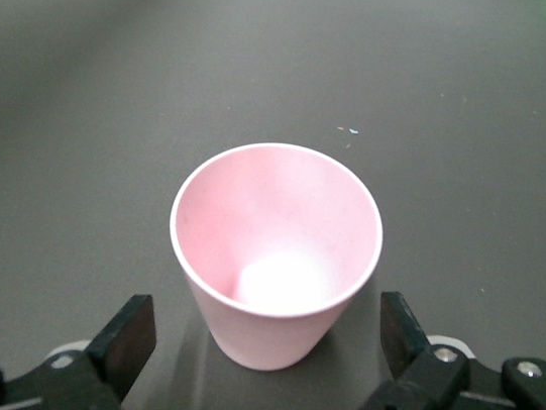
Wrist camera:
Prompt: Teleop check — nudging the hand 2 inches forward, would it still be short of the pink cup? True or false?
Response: false

